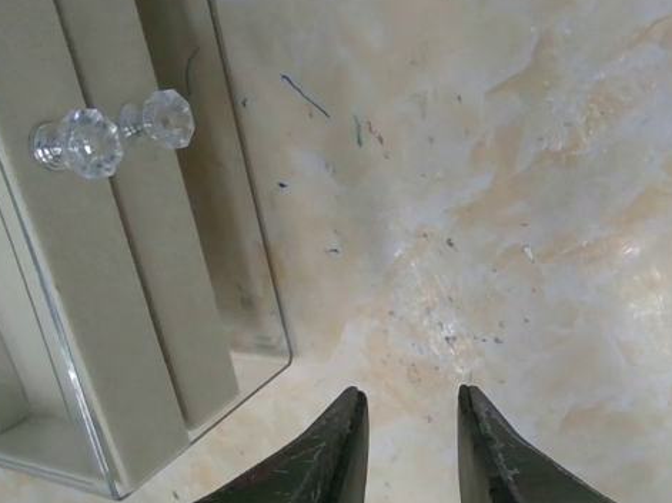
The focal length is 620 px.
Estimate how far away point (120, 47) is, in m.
0.195
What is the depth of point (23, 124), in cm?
16.5
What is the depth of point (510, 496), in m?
0.082
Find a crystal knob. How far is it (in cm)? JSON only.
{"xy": [77, 144], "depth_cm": 16.4}
